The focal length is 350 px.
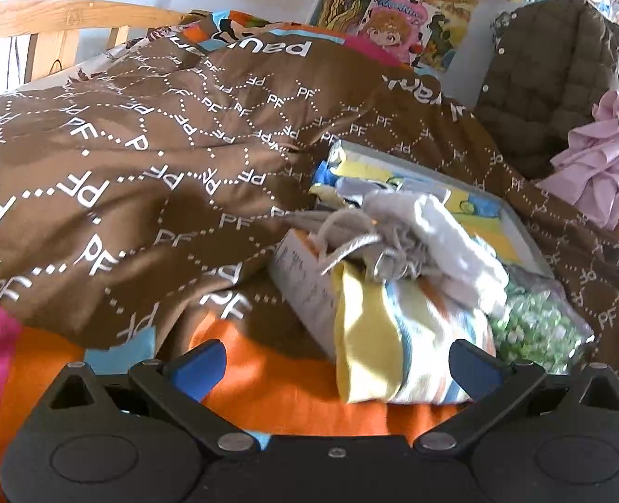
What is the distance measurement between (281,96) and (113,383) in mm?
598

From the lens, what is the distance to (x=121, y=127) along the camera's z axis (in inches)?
10.80

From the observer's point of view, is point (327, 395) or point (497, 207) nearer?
point (327, 395)

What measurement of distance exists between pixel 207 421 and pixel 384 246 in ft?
0.568

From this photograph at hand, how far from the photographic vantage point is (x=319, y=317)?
247mm

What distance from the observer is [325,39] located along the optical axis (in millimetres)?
719

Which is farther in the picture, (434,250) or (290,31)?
(290,31)

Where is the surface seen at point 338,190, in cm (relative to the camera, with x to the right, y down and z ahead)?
(4.1, -8.7, 48.5)

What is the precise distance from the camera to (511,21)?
2.439 ft

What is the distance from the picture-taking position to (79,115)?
0.242m

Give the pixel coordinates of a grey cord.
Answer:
[356, 241]

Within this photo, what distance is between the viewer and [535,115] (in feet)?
2.435

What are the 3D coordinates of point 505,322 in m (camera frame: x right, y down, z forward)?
(0.184, 0.067, 0.284)

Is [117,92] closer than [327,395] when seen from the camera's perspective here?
No

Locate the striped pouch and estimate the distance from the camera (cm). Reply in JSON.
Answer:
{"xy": [393, 348], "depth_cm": 20.2}

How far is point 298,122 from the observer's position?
1.925 ft

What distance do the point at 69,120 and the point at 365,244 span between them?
0.262 m

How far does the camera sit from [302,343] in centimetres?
23.7

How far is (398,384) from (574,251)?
0.480 m
